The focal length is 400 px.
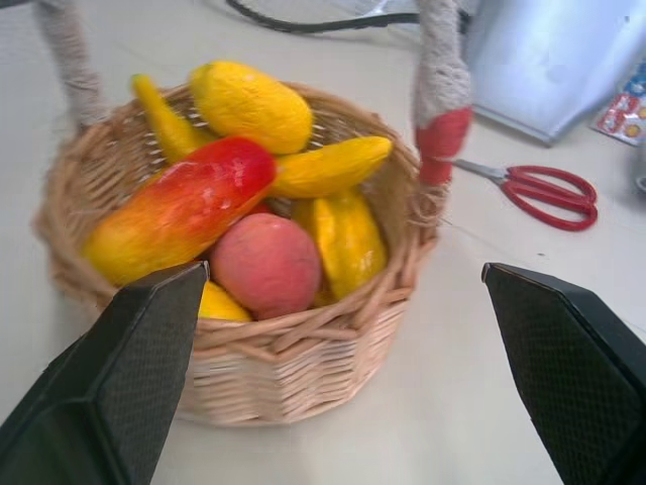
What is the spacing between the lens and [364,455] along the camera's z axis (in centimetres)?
20.3

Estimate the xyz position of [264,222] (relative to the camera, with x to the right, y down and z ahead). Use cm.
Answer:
(-2.9, -1.1, 21.6)

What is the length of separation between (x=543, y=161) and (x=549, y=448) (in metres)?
0.423

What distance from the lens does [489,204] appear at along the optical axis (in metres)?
0.354

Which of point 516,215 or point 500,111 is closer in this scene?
point 516,215

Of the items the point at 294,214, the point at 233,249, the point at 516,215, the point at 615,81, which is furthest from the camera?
the point at 615,81

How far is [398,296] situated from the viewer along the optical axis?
0.162m

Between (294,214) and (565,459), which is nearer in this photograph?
(565,459)

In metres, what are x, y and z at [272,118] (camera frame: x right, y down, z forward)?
(-0.027, -0.071, 0.230)

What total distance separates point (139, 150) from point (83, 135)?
0.035 m

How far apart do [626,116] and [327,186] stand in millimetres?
425

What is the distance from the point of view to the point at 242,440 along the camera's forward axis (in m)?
0.201

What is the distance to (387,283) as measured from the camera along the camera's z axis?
6.22 inches

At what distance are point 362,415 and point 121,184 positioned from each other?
7.52 inches

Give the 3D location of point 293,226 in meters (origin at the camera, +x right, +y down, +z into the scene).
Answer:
(-0.014, -0.009, 0.223)

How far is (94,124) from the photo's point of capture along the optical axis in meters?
0.214

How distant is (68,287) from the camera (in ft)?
0.530

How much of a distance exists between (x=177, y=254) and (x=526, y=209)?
29.8 cm

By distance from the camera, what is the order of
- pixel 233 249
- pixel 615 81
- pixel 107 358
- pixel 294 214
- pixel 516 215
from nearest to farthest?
1. pixel 107 358
2. pixel 233 249
3. pixel 294 214
4. pixel 516 215
5. pixel 615 81

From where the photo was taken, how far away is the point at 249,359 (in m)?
0.152

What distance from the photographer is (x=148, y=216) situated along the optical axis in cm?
18.2

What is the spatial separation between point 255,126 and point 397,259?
0.388 ft

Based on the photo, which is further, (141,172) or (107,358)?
(141,172)
